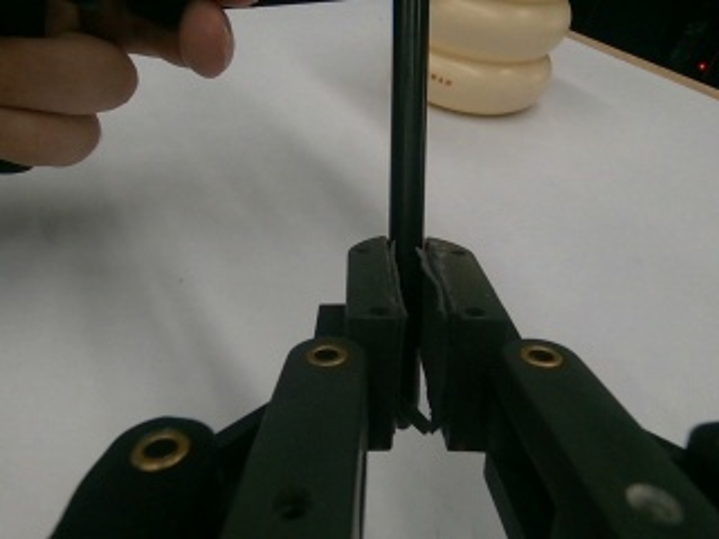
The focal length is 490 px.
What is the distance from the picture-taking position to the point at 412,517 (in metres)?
0.122

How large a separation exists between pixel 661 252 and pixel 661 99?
202 millimetres

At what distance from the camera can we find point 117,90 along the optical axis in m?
0.140

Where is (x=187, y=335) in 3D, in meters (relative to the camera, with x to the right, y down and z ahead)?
(-0.055, 0.021, 0.158)

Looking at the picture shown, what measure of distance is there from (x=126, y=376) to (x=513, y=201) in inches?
7.07

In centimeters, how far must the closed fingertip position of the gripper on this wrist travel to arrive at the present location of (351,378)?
4.7

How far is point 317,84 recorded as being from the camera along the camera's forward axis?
1.023 ft

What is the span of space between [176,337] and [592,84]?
348mm

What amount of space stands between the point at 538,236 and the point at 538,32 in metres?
0.130

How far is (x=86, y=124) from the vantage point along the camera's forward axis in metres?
0.146

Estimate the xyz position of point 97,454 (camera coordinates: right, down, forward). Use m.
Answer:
(-0.069, 0.049, 0.130)

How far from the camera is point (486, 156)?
0.264 meters

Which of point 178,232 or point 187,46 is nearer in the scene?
point 187,46

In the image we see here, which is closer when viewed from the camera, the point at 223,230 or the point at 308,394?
the point at 308,394

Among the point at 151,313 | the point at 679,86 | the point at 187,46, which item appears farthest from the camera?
the point at 679,86

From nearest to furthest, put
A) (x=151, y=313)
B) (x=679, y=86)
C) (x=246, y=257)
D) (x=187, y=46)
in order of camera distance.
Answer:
(x=187, y=46)
(x=151, y=313)
(x=246, y=257)
(x=679, y=86)

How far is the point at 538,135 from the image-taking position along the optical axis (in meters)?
0.289

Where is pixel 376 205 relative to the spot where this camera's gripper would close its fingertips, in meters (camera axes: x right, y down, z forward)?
(-0.003, -0.035, 0.108)

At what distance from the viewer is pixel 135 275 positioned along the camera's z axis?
177 millimetres

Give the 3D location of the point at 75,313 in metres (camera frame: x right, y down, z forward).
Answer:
(-0.095, 0.015, 0.163)

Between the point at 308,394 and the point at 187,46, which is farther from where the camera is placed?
the point at 187,46

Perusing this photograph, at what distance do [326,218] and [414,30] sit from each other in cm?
13.4

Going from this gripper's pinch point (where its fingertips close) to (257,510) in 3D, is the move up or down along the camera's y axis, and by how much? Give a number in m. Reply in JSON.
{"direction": "down", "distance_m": 0.016}

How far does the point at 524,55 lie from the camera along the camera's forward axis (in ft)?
0.908

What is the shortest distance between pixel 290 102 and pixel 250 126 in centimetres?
3.8

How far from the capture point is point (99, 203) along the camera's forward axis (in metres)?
0.206

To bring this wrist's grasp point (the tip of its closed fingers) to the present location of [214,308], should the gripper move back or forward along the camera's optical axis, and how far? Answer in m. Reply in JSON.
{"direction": "forward", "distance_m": 0.055}
